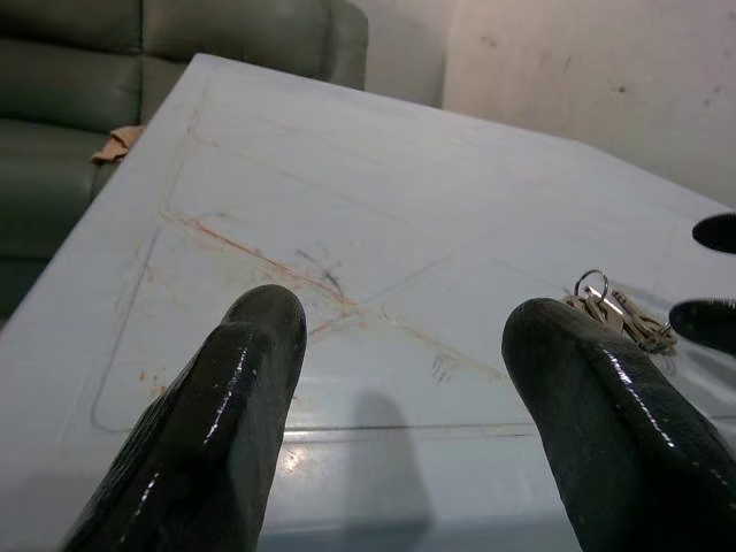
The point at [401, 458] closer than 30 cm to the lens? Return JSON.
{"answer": true}

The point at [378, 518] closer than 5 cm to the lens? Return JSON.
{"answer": false}

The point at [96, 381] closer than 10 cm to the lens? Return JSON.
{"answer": false}

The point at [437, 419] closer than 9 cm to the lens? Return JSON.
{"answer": false}

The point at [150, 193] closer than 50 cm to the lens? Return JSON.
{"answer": true}

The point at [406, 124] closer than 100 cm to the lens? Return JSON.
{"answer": true}

